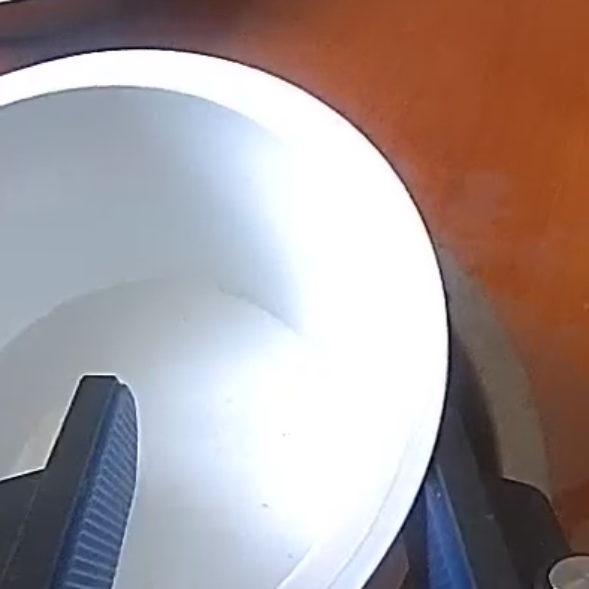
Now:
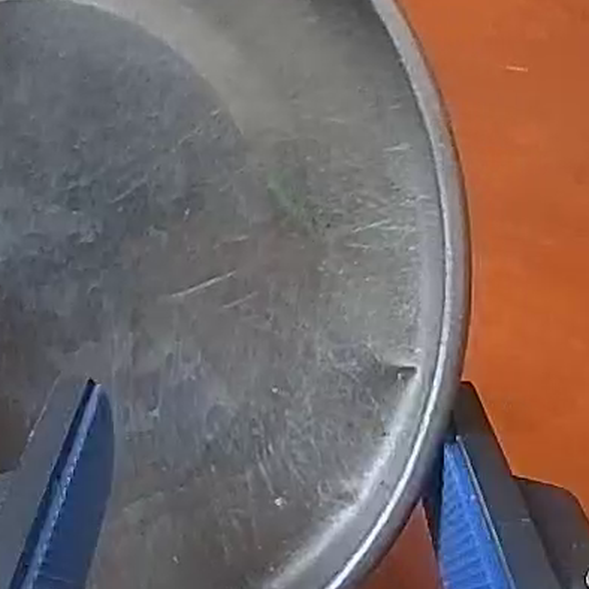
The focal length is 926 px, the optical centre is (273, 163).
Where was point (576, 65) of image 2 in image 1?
out of view
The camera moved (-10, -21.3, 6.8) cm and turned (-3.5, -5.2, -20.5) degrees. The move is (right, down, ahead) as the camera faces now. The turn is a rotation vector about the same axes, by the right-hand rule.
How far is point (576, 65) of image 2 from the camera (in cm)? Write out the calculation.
Match in image 1: out of view, so can't triangulate
Depth ~ 30.1 cm
